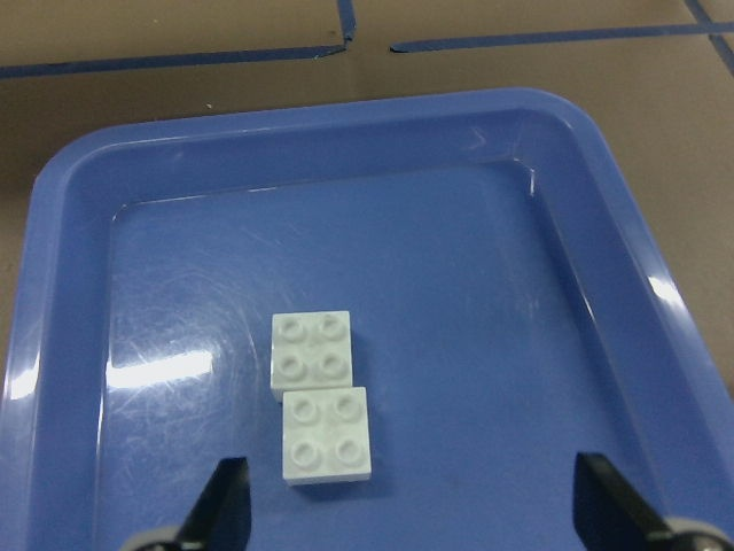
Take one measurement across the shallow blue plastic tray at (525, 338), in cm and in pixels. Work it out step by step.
Physical size ≈ 26.5 cm
Edge pixels: (14, 321), (691, 319)
Size in the image = √((691 - 14)² + (321 - 319)²) = 677 px
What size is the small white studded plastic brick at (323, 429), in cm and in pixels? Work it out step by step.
Physical size ≈ 3.3 cm
Edge pixels: (321, 390), (327, 481)
Size in the image = √((327 - 321)² + (481 - 390)²) = 91 px
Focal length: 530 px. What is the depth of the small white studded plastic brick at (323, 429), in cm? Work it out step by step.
Distance from the camera = focal length × physical size / size in the image = 530 × 3.3 / 91 = 19.2 cm
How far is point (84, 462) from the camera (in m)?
0.205
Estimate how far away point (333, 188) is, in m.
0.279
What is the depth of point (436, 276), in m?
0.255
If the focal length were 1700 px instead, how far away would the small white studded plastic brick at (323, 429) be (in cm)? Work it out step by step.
Distance from the camera = focal length × physical size / size in the image = 1700 × 3.3 / 91 = 61.6 cm
